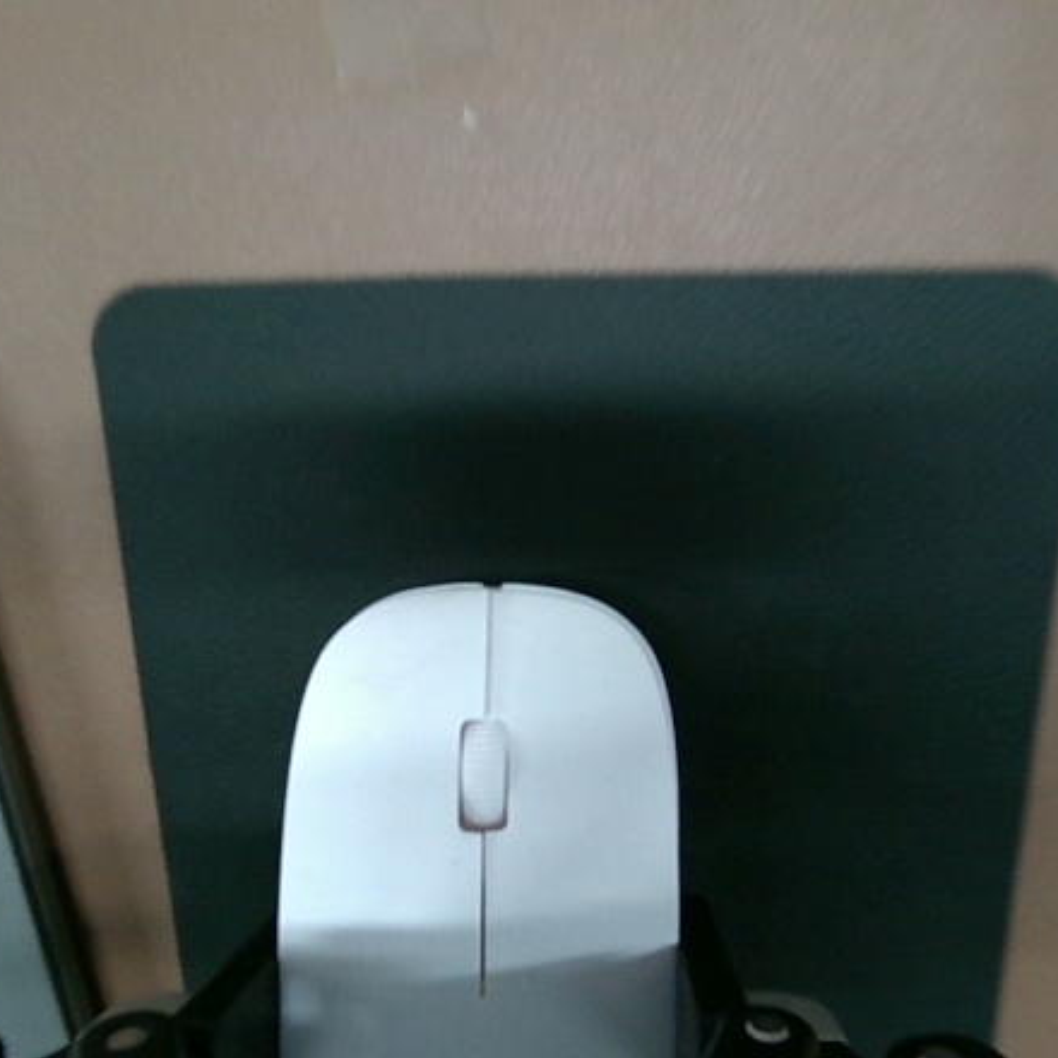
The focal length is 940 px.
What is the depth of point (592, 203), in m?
0.147
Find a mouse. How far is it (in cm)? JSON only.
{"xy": [479, 847], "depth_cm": 13.5}
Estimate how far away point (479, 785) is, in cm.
13.6
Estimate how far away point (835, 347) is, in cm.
15.0
